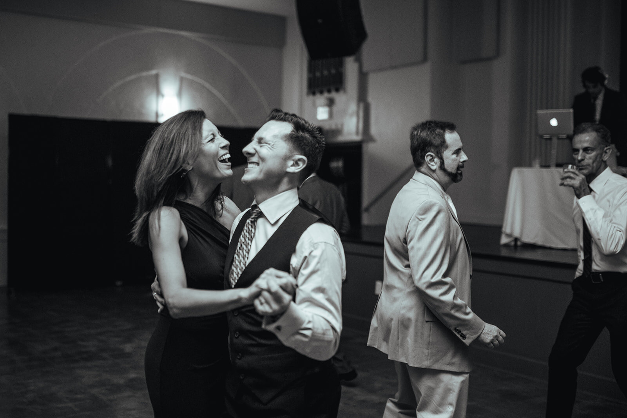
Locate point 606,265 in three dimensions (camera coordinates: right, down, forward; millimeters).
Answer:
(1384, 269, 3047)

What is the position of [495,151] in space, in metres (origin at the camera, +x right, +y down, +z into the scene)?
(2.36, -0.75, 8.36)

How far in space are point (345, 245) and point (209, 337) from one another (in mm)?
4275

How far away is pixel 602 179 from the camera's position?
3.19 meters

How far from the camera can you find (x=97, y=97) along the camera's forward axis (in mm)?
9125

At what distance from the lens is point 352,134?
381 inches

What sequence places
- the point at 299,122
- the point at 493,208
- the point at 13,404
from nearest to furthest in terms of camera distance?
the point at 299,122
the point at 13,404
the point at 493,208

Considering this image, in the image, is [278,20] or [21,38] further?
[278,20]

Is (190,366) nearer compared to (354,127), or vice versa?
(190,366)

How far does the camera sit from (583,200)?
2971mm

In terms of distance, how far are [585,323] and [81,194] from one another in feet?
22.5

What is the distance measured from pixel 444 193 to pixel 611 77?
618cm

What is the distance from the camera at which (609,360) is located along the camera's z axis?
4117 mm

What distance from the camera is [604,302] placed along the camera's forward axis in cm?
301

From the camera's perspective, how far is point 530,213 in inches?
231

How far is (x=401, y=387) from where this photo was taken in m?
2.67

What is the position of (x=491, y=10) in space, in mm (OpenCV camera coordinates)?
(2275, -2543, 8242)

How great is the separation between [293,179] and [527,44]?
723cm

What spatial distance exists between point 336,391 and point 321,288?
1.26ft

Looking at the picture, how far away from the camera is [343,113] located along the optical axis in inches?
388

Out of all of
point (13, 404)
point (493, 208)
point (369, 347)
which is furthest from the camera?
point (493, 208)

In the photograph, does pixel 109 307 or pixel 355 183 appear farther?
pixel 355 183

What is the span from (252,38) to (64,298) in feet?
17.0
